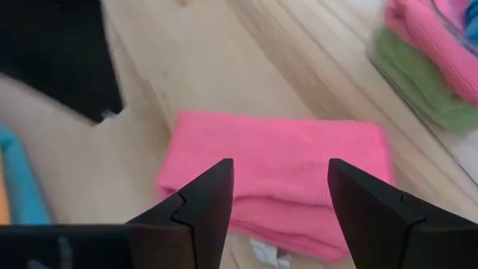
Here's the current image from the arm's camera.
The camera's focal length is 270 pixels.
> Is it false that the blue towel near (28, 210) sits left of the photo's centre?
no
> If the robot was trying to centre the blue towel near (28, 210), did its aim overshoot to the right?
yes
